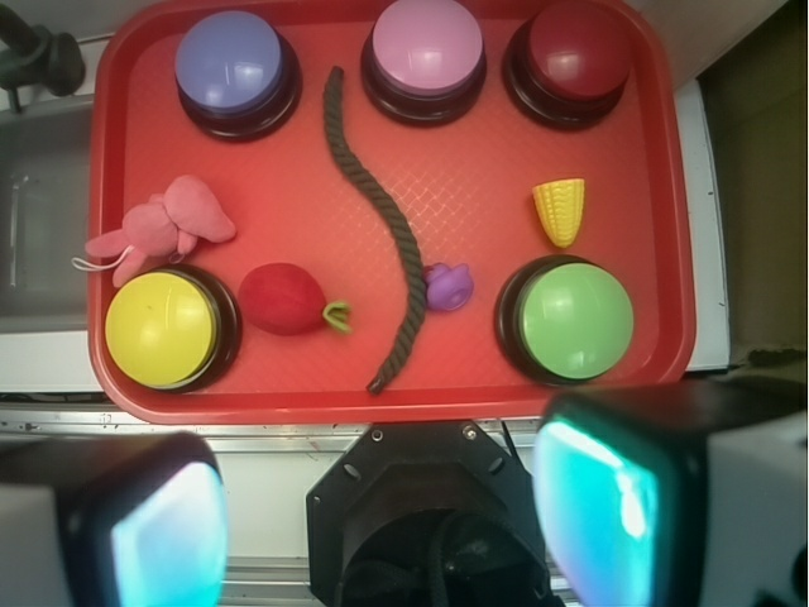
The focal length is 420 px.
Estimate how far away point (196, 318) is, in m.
0.249
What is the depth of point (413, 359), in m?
0.283
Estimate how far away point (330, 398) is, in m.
0.278
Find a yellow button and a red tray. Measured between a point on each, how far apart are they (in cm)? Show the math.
Yellow button: pixel (161, 325), depth ≈ 24.6 cm
Red tray: pixel (459, 177), depth ≈ 28.6 cm
Difference in the image plane ≈ 21.1 cm
Depth difference = 28.6 - 24.6 = 4.0 cm
Distance = √(difference in the image plane² + depth difference²) = √(21.1² + 4.0²) = 21.5 cm
